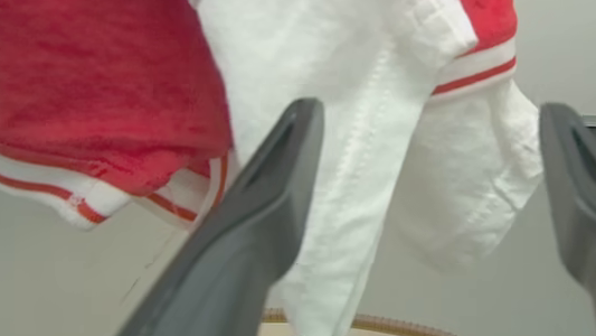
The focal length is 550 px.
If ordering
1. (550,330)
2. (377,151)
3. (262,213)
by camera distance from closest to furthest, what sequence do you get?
(262,213), (377,151), (550,330)

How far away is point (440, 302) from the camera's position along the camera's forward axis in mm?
677

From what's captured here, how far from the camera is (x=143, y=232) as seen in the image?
89.4 cm

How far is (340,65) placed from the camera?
0.127 m

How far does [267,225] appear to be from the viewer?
0.087 m

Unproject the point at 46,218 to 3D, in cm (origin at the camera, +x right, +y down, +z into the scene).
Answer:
(-37.7, 7.2, 96.8)

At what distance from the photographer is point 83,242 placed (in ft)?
2.972

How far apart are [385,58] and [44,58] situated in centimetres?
9.1

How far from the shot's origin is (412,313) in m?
0.675

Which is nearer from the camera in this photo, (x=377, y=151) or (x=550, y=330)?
(x=377, y=151)

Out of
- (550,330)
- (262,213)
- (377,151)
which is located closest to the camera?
(262,213)

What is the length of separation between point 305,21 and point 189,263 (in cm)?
6.4

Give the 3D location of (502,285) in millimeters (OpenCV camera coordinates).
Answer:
(251, 148, 667)

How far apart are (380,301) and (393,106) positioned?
0.601 metres

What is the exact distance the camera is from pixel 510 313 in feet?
2.092

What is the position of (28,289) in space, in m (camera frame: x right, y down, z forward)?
(-0.353, 0.158, 0.861)

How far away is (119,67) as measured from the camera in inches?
6.39

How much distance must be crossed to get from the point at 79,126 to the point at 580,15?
2.179ft

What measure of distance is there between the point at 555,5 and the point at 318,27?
644mm

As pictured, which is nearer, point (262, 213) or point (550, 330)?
point (262, 213)

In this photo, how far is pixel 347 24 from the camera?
0.123 metres

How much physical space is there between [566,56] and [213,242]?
734 millimetres
